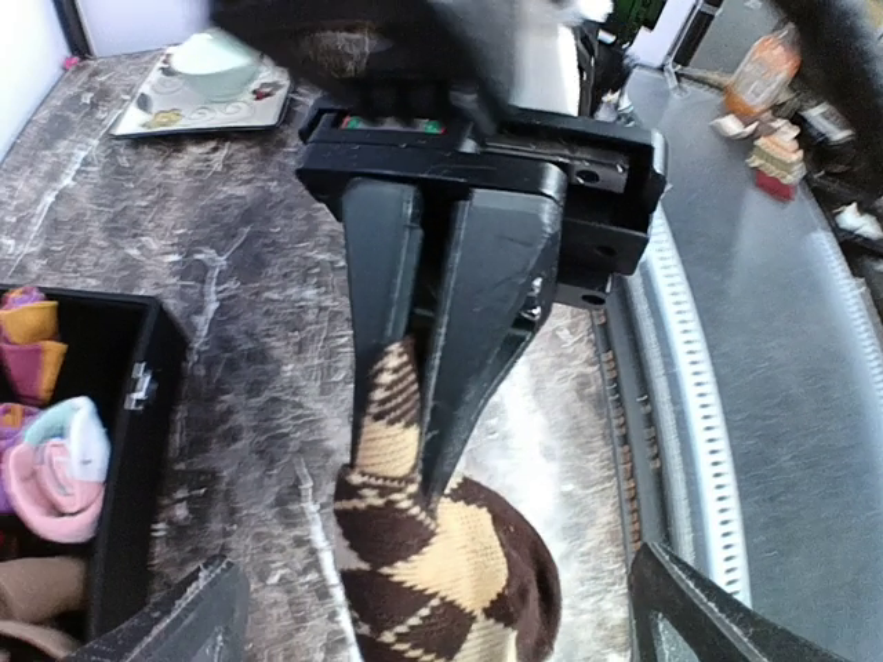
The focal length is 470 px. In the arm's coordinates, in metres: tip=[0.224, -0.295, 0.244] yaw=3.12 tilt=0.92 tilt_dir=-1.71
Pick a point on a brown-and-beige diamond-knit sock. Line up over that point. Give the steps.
Brown-and-beige diamond-knit sock: at (455, 582)
Where the gripper would land: (435, 582)
Gap right in the image: about 0.007 m
Gap up in the image: about 0.000 m
Image right, in the arm's axes = (cos(yaw), sin(yaw)) = (cos(3.12), sin(3.12)) = (-1.000, 0.022)
Image up, in the arm's axes = (-sin(yaw), cos(yaw)) = (-0.022, -1.000)
Move = gap right * image right + gap up * image up = 0.007 * (-1.000, 0.022) + 0.000 * (-0.022, -1.000) = (-0.007, 0.000) m
Goal = tip + move = (0.224, -0.295) + (-0.007, 0.000) = (0.217, -0.295) m
Length of the move = sqrt((-0.007)^2 + 0.000^2) = 0.007 m
Lined up already (within 0.02 m)? 0.007 < 0.02, so yes
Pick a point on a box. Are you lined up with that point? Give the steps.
Box: at (148, 355)
Where the gripper would land: (435, 582)
Gap right in the image: about -0.164 m
Gap up in the image: about 0.121 m
Image right, in the arm's axes = (cos(yaw), sin(yaw)) = (cos(3.12), sin(3.12)) = (-1.000, 0.022)
Image up, in the arm's axes = (-sin(yaw), cos(yaw)) = (-0.022, -1.000)
Move = gap right * image right + gap up * image up = -0.164 * (-1.000, 0.022) + 0.121 * (-0.022, -1.000) = (0.161, -0.125) m
Goal = tip + move = (0.224, -0.295) + (0.161, -0.125) = (0.385, -0.420) m
Length of the move = sqrt(0.161^2 + (-0.125)^2) = 0.204 m
Lined up (within 0.02 m)? 0.204 >= 0.02, so no
